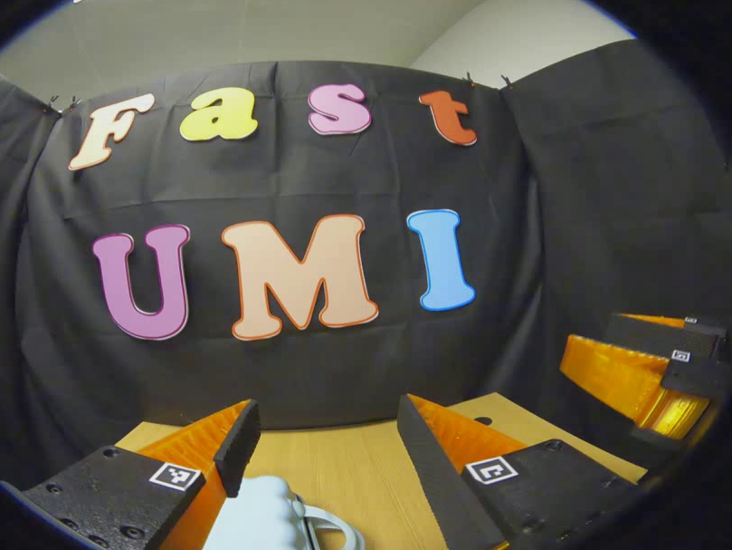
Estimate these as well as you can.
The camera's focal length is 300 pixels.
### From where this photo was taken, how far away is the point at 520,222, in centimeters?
Looks like 84.3 cm.

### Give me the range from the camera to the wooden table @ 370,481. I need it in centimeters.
Close to 42.1 cm.

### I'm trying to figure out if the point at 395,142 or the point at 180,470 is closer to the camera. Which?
The point at 180,470.

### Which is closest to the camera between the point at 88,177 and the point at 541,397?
Going with the point at 88,177.

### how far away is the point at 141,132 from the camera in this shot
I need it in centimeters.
Around 54.3 cm.

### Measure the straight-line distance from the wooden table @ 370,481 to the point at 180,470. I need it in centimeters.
It's about 53.6 cm.

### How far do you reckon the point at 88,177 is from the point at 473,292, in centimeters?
Straight line: 117.0 cm.

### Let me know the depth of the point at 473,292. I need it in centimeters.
I'd say 77.4 cm.

